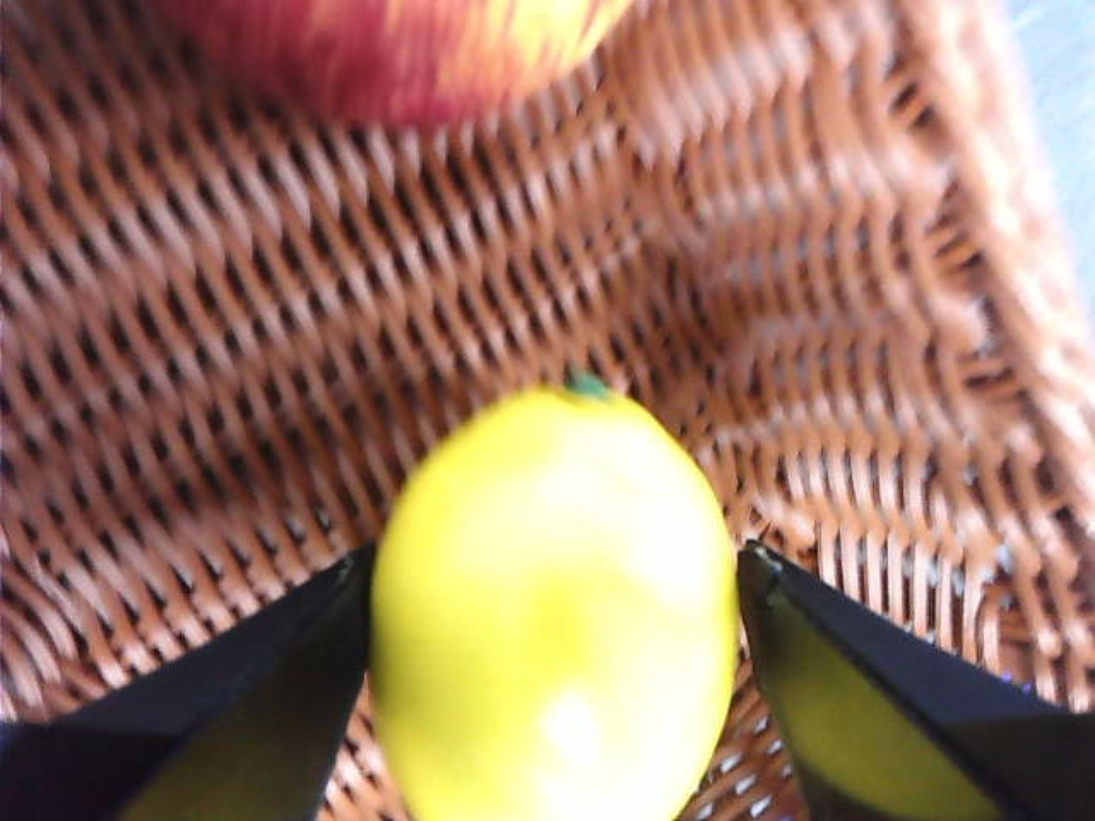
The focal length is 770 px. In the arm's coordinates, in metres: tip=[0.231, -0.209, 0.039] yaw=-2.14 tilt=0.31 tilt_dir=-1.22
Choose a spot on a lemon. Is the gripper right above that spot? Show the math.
Lemon: pixel (556, 606)
Where the gripper would land: (560, 568)
Error right in the image ≈ -0.006 m
Error up in the image ≈ 0.003 m
Image right, in the arm's axes = (cos(yaw), sin(yaw)) = (cos(-2.14), sin(-2.14)) = (-0.539, -0.842)
Image up, in the arm's axes = (-sin(yaw), cos(yaw)) = (0.842, -0.539)
Move = error right * image right + error up * image up = -0.006 * (-0.539, -0.842) + 0.003 * (0.842, -0.539) = (0.006, 0.003) m
Target = tip + move = (0.231, -0.209) + (0.006, 0.003) = (0.237, -0.206) m
Length of the move = sqrt(0.006^2 + 0.003^2) = 0.007 m
Lined up (within 0.02 m)? 0.007 < 0.02, so yes
